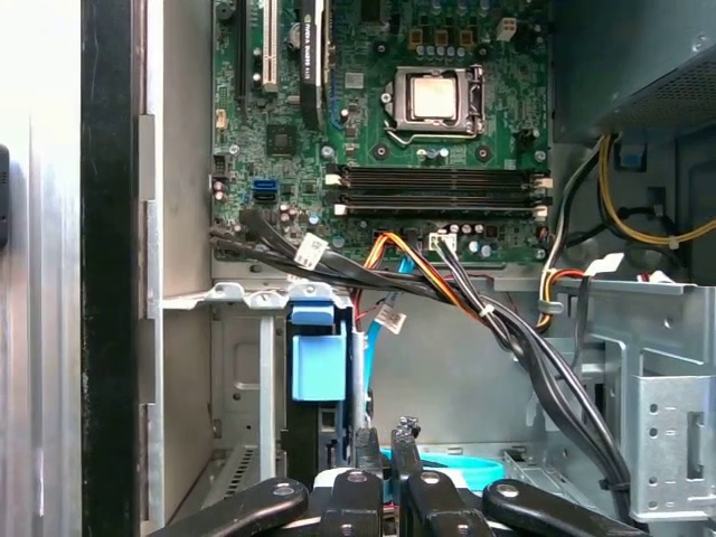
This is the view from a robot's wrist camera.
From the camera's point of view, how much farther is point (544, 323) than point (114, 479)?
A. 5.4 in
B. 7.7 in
A. 5.4 in
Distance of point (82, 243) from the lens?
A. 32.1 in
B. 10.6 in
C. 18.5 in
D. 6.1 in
D. 6.1 in
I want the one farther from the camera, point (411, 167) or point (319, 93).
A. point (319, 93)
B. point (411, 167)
B. point (411, 167)
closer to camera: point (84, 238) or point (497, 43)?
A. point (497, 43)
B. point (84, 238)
B. point (84, 238)
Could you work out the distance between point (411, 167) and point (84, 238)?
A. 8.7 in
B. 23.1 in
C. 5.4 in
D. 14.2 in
A. 8.7 in
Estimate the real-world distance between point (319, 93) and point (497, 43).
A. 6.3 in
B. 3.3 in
A. 6.3 in
